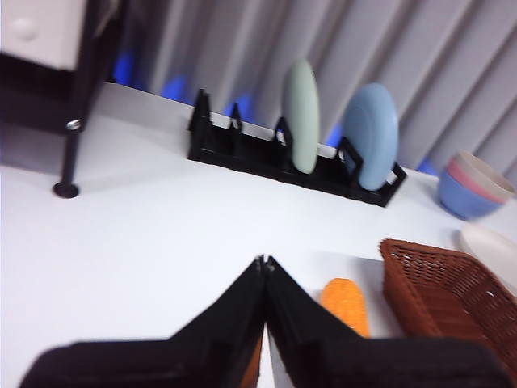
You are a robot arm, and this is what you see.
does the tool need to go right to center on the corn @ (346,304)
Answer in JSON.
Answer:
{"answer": true}
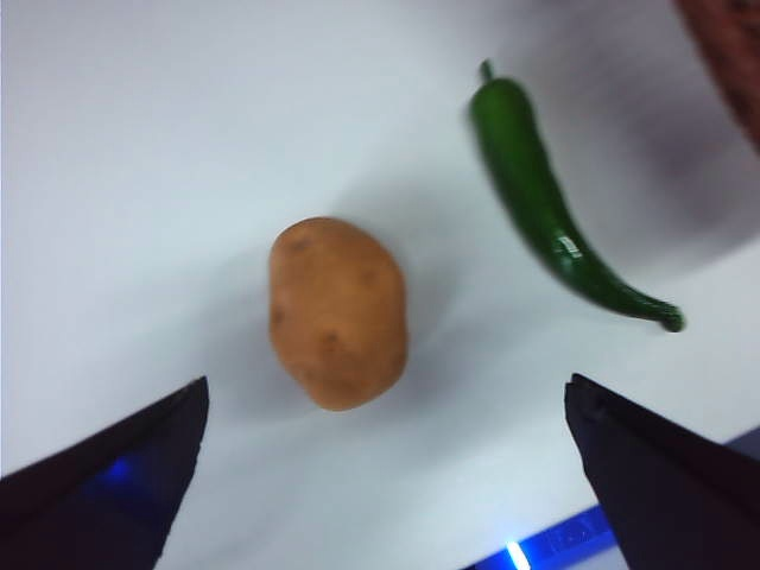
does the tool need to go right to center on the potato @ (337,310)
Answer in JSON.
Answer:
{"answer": false}
